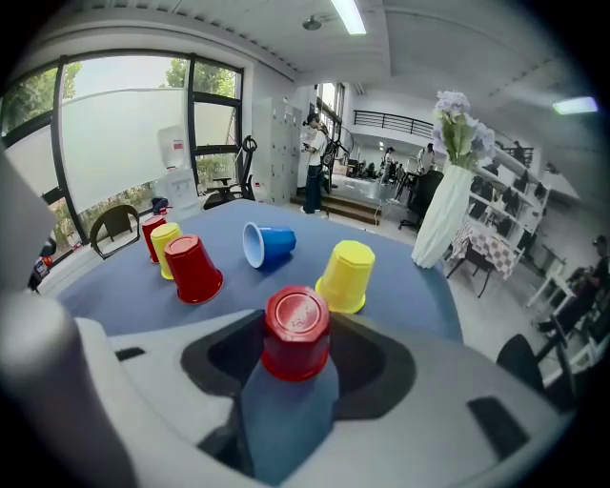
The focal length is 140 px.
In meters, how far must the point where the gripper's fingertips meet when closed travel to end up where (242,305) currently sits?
0.103

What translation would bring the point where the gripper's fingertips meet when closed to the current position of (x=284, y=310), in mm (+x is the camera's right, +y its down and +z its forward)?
(-1, -7, -11)

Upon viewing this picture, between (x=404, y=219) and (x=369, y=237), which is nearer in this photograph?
(x=369, y=237)

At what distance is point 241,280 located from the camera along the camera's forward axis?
0.216 meters

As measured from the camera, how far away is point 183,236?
0.169m

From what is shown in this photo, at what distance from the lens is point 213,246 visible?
0.288 meters

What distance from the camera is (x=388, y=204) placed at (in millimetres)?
2636

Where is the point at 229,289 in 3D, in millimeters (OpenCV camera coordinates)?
(-101, 68, 200)

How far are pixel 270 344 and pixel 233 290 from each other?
0.132m

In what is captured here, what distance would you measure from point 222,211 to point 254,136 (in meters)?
2.318

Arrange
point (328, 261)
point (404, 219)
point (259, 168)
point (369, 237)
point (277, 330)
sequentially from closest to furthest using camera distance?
1. point (277, 330)
2. point (328, 261)
3. point (369, 237)
4. point (259, 168)
5. point (404, 219)

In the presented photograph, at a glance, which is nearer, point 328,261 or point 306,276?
point 306,276

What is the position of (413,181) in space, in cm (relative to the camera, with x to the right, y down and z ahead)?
(306.9, -164.2, 300.8)

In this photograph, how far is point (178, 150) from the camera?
3.624 feet

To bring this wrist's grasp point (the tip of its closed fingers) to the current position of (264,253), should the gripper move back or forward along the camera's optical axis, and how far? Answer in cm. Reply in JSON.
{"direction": "forward", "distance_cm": 10.3}

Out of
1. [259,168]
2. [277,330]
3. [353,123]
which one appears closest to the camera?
[277,330]

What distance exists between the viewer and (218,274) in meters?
0.211

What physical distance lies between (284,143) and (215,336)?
2.741m

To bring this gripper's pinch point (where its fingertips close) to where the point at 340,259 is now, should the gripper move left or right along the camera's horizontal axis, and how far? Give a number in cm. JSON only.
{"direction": "right", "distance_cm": 5.7}

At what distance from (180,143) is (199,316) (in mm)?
1863

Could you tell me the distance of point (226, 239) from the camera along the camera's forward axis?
1.027ft

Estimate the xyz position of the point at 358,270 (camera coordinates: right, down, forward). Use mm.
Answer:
(68, 29, 149)

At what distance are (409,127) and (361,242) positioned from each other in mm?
7732

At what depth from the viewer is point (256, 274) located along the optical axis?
229 mm

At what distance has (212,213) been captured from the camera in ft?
1.419

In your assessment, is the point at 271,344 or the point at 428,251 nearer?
the point at 271,344
